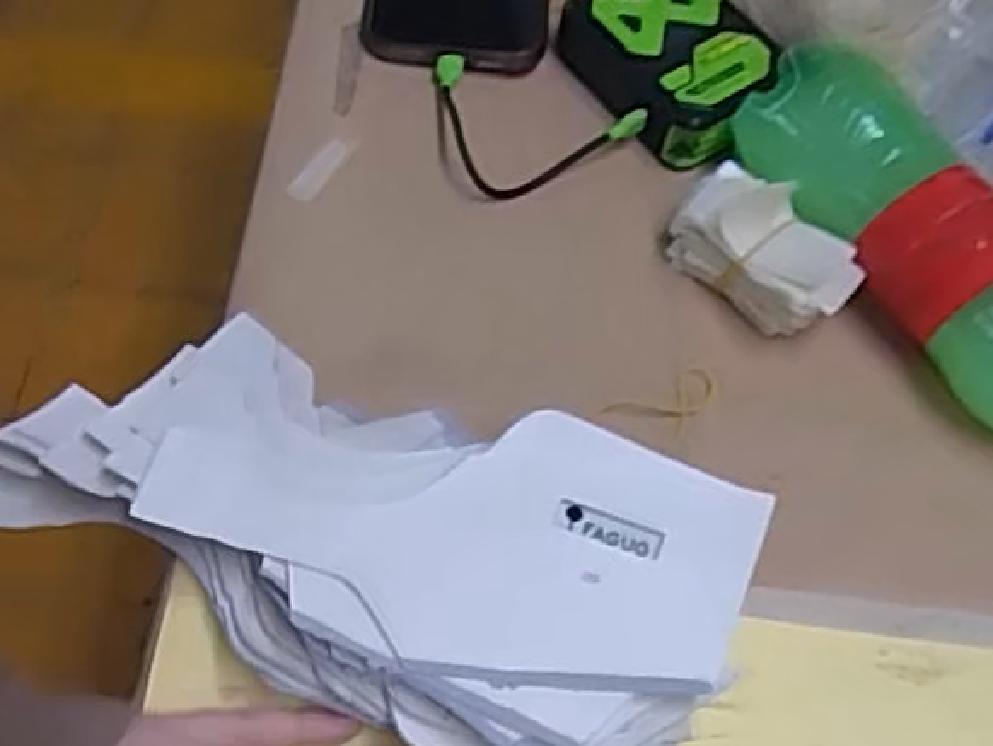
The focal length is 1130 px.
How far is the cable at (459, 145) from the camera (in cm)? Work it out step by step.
Opposite edges: (430, 73), (640, 134)
True size ≈ 9.3 cm
Size in the image = √((640 − 430)² + (134 − 73)²) = 219 px
Depth = focal length × true size / size in the image = 1130 × 9.3 / 219 = 48.0 cm
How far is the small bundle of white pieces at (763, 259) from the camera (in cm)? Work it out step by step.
Opposite edges: (687, 195), (839, 310)
True size ≈ 7.4 cm
Size in the image = √((839 − 687)² + (310 − 195)²) = 191 px
Depth = focal length × true size / size in the image = 1130 × 7.4 / 191 = 43.8 cm
